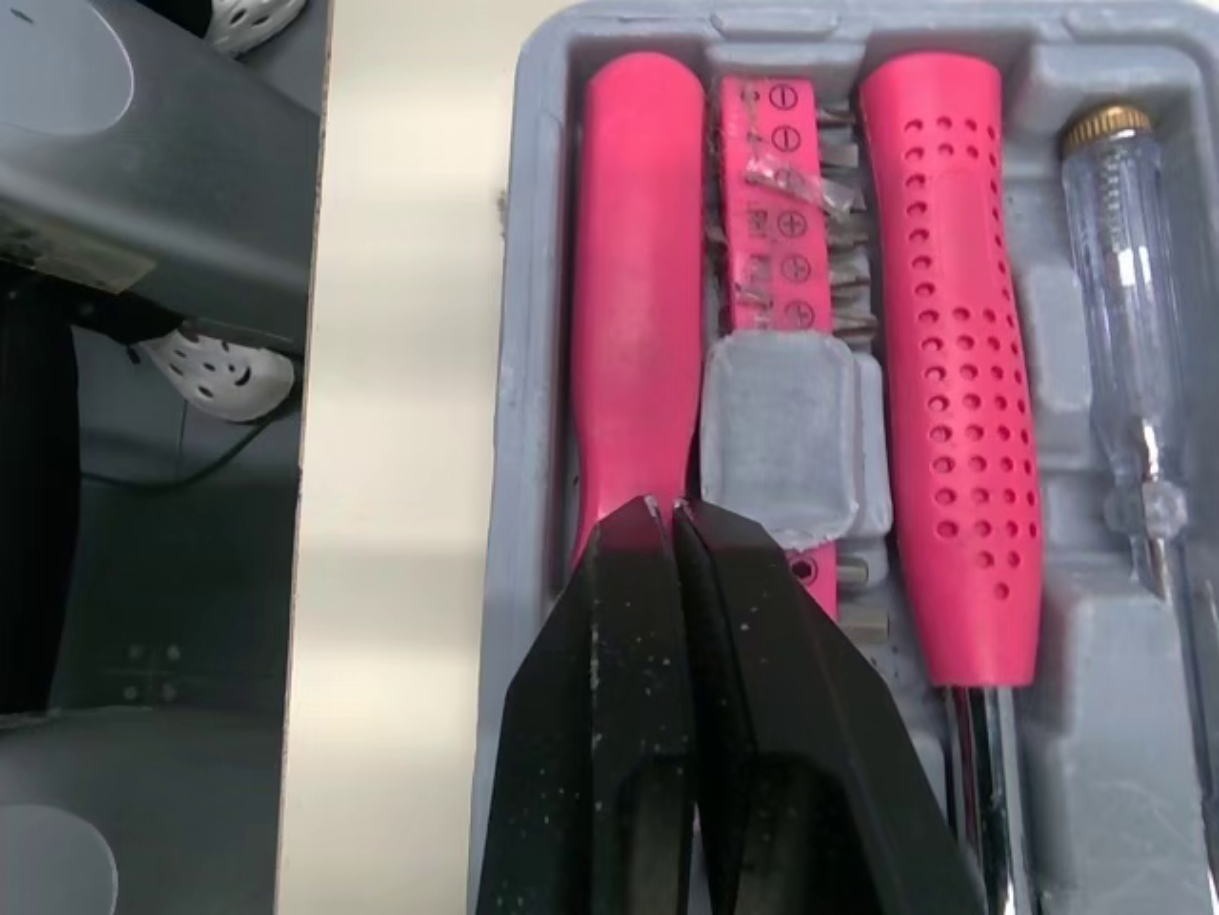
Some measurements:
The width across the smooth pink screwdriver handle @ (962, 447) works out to 20 mm.
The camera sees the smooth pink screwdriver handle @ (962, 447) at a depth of 110 mm.
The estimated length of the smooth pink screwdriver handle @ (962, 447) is 99 mm.
